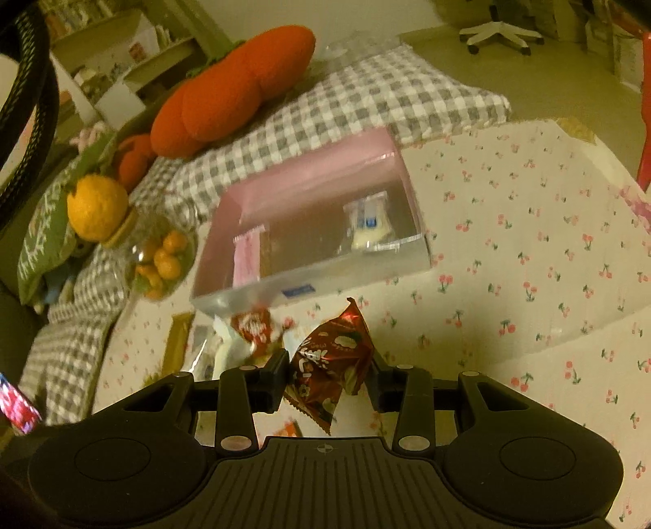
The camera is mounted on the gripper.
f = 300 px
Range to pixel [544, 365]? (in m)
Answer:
0.174
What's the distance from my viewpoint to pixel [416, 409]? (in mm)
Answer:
70
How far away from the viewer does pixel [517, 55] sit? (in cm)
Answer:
106.0
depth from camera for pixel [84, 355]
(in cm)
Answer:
37.6
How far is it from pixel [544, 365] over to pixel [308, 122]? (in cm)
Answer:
41.1
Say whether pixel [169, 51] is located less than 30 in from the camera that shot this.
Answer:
no
